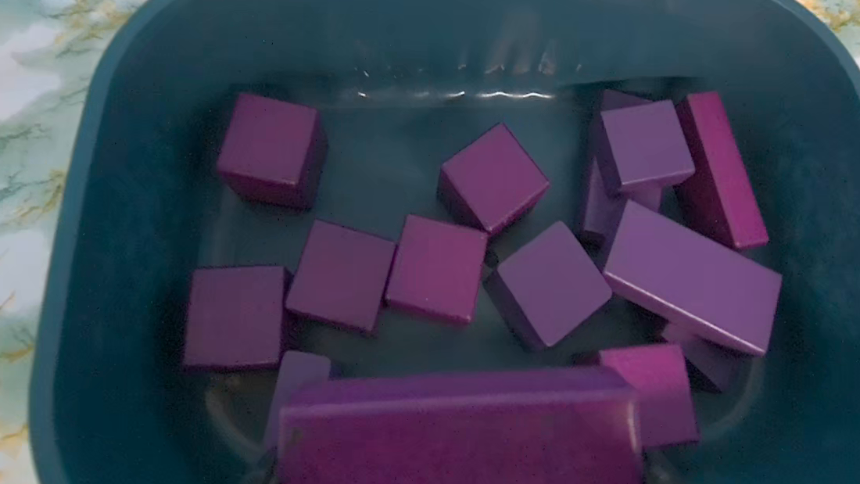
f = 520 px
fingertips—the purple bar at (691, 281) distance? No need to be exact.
12 centimetres.
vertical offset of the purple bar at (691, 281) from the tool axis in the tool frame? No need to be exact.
Down 2 centimetres.
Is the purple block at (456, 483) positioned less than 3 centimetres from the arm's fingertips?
Yes.
